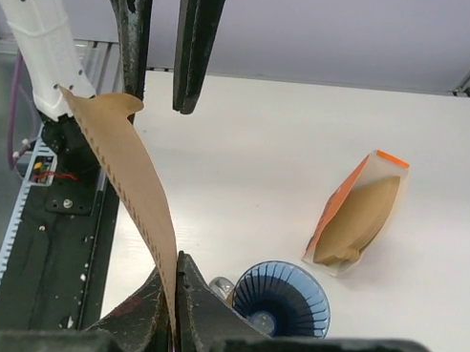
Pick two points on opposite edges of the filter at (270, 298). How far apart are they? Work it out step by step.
Physical size ≈ 9.1 cm
Edges: (233, 298), (327, 300)
Size in the image = √((327 - 233)² + (300 - 298)²) = 94 px
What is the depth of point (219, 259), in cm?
55.1
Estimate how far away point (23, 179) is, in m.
0.60
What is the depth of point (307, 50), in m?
0.76
